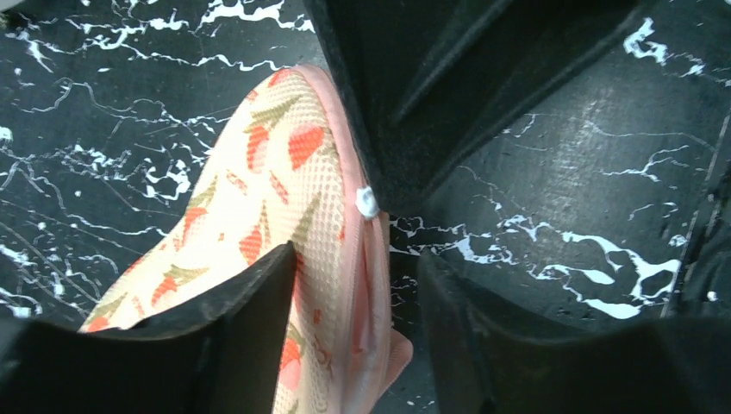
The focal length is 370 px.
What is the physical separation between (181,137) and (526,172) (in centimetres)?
23.8

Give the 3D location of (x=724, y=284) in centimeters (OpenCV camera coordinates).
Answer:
(18.8, 3.8, 18.9)

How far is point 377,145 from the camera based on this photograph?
0.310 ft

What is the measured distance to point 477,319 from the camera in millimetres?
81

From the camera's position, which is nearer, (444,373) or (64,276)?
(444,373)

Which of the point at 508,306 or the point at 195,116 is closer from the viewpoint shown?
the point at 508,306

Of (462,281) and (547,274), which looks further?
(547,274)

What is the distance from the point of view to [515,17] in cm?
7.6

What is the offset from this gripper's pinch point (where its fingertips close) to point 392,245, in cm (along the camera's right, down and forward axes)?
(2.3, 0.3, 8.5)

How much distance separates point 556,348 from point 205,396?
0.216 feet

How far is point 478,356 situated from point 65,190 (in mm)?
354

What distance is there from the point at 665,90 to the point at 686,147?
32 mm

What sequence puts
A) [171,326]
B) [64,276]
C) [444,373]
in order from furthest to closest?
[64,276]
[444,373]
[171,326]

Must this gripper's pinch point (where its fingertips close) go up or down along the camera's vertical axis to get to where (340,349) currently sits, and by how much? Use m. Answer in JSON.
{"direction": "down", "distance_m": 0.028}

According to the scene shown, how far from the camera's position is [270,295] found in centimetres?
12.2

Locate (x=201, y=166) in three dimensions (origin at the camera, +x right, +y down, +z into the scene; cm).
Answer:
(-11.5, -3.2, 27.0)

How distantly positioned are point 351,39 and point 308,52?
18.9 cm

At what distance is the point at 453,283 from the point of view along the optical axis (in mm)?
106

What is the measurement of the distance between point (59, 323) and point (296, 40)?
0.301 meters

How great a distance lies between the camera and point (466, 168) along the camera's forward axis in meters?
0.222

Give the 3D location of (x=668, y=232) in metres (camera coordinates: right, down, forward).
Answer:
(0.164, 0.012, 0.195)

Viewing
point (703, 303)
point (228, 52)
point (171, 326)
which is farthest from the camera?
point (228, 52)

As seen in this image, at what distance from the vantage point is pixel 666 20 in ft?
0.639

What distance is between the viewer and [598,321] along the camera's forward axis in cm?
20.4

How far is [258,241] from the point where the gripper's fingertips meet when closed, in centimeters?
4.5

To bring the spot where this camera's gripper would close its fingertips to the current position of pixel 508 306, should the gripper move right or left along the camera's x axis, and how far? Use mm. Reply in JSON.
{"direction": "right", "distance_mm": 38}

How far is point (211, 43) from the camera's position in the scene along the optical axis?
268 millimetres
